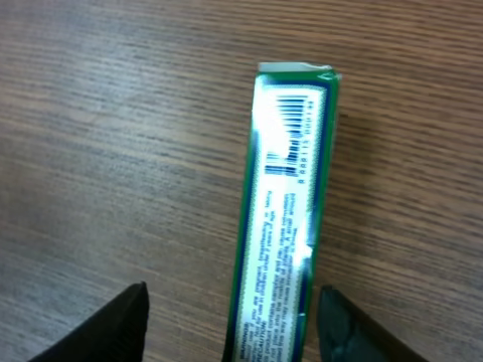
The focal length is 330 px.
The lateral and vertical move bringing the gripper in line with the green packet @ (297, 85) is 1.8 cm to the right and 5.7 cm up.
From the viewpoint of this photo, the green packet is 9.0 cm away.
